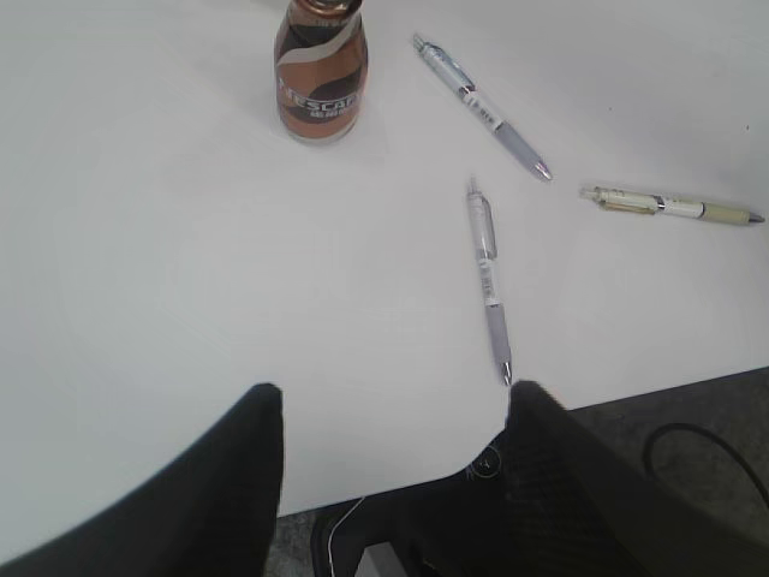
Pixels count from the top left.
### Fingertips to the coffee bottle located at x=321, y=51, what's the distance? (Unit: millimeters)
Something like 253 mm.

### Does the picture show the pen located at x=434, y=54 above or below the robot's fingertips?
The pen located at x=434, y=54 appears above the robot's fingertips in the picture.

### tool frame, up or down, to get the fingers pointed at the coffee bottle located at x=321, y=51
Move the gripper up.

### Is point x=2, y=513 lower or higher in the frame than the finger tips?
Point x=2, y=513 is lower in the frame.

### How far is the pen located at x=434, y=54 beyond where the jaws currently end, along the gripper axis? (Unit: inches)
14.7 in along the approach axis.

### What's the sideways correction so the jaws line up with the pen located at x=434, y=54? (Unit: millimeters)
My estimate is 32 mm to the right.

